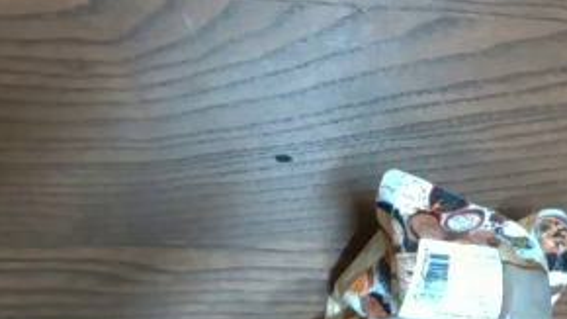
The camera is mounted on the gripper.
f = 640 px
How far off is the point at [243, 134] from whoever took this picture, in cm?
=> 31.7 cm.
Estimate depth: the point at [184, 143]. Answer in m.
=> Somewhere near 0.312 m.
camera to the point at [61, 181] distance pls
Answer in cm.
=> About 30.2 cm from the camera.
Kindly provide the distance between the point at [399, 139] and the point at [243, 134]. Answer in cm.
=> About 8.2 cm, straight-line.
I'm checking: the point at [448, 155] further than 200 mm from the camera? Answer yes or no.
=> Yes
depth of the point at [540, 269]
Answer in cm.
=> About 31.1 cm from the camera.
